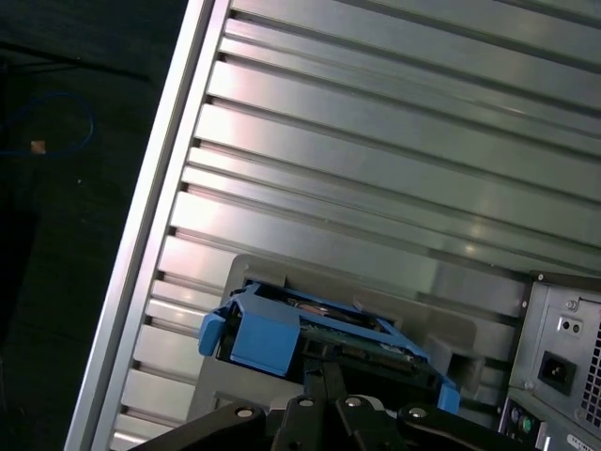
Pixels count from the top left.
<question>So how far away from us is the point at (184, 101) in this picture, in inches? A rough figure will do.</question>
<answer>From the viewpoint of this photo, the point at (184, 101) is 13 inches away.</answer>
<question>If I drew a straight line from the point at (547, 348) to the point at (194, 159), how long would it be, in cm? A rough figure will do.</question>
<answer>The point at (547, 348) and the point at (194, 159) are 33 centimetres apart.</answer>
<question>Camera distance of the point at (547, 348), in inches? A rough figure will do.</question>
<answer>The z-distance from the camera to the point at (547, 348) is 12 inches.</answer>
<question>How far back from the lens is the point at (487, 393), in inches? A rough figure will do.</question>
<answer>The point at (487, 393) is at a depth of 13 inches.</answer>
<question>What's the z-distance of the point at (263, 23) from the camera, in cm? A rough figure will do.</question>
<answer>From the lens, the point at (263, 23) is about 33 centimetres away.</answer>
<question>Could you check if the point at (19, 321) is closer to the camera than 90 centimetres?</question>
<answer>no</answer>
